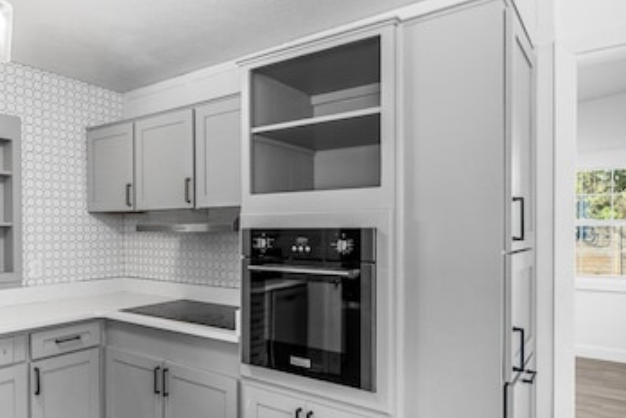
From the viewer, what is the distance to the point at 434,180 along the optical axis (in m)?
1.83

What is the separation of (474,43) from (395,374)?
1184mm

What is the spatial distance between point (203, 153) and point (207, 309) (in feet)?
3.18

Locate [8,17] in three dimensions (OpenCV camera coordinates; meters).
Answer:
(-1.12, -0.70, 1.71)

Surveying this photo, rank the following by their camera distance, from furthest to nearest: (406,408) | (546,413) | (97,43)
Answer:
(97,43) > (546,413) > (406,408)

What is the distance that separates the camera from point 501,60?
1737 millimetres

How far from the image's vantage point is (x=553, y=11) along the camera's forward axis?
2.28m

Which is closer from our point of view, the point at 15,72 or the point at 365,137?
the point at 365,137

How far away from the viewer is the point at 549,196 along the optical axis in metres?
2.25

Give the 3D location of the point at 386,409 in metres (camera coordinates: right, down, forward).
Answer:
(0.26, 0.75, 1.82)

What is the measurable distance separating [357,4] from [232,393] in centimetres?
201

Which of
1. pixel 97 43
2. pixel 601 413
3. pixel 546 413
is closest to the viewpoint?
pixel 546 413

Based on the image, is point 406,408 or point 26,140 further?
point 26,140

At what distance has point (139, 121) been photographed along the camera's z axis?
3.15 m

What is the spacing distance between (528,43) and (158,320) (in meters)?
2.15

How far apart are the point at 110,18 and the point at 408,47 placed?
5.23ft

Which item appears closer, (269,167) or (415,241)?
(415,241)

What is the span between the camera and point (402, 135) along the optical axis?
1878mm

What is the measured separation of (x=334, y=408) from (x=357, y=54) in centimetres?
144

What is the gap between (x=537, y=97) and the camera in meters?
2.30

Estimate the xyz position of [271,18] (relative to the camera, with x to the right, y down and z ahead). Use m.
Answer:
(-0.24, -1.00, 2.67)

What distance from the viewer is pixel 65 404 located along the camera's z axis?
2592 mm

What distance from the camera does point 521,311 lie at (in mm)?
1956
